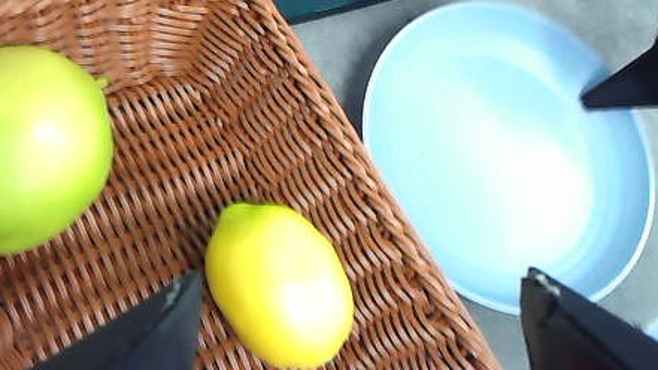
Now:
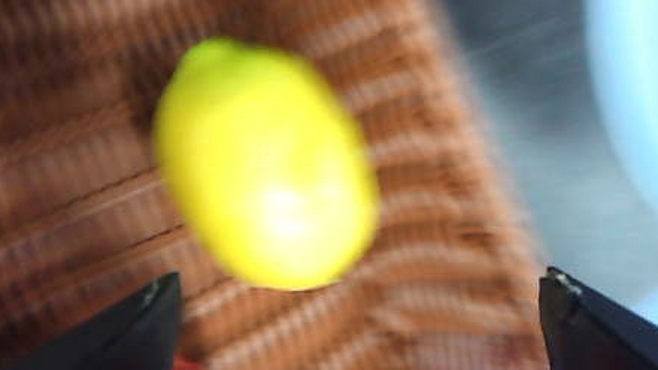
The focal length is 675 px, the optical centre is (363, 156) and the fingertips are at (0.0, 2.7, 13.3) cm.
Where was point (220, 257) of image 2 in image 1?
[256, 341]
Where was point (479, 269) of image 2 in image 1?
[444, 338]
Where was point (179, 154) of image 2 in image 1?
[224, 271]
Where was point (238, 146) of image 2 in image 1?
[263, 260]
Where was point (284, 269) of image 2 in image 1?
[303, 343]
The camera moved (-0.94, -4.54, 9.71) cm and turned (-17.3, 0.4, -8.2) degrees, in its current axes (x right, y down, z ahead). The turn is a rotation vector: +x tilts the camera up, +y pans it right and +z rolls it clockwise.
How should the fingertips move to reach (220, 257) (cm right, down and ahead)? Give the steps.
Same point in image 1: (256, 341)
Lens distortion: small
Corrected for the turn = (256, 341) rotated by (17.3, -0.4, 8.2) degrees = (244, 117)
Shift in y = 117 − 257 = -140 px
Pixels from centre = 117 − 156 = -39 px
Depth = (focal length × move down − pixels from centre × move ahead) ÷ shift = (675 × (-4.54) − (-39) × 9.71) ÷ (-140) = (-3064.5 − (-378.69)) ÷ (-140) = -2685.81 ÷ (-140) = 19.2 cm
Right of the camera = (x − centre x) × depth ÷ focal length = (220 − 363) × 19.2 ÷ 675 = -4.1 cm
Down from the camera = (y − centre y) × depth ÷ focal length = (257 − 156) × 19.2 ÷ 675 = 2.9 cm
From the fingertips = (right, down, depth) − fingertips = (-4.1, 2.9, 19.2) − (0.0, 2.7, 13.3) = (-4.1, 0.2, 5.9) cm
Between the fingers? no
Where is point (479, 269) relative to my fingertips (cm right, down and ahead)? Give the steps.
Same point in image 1: (444, 338)
Lens distortion: small
Corrected for the turn = (444, 338) rotated by (17.3, -0.4, 8.2) degrees = (425, 139)
Shift in y = 139 − 269 = -130 px
Pixels from centre = 139 − 156 = -17 px
Depth = (focal length × move down − pixels from centre × move ahead) ÷ shift = (675 × (-4.54) − (-17) × 9.71) ÷ (-130) = (-3064.5 − (-165.07)) ÷ (-130) = -2899.43 ÷ (-130) = 22.3 cm
Right of the camera = (x − centre x) × depth ÷ focal length = (479 − 363) × 22.3 ÷ 675 = 3.8 cm
Down from the camera = (y − centre y) × depth ÷ focal length = (269 − 156) × 22.3 ÷ 675 = 3.7 cm
From the fingertips = (right, down, depth) − fingertips = (3.8, 3.7, 22.3) − (0.0, 2.7, 13.3) = (3.8, 1.0, 9.0) cm
Between the fingers? no
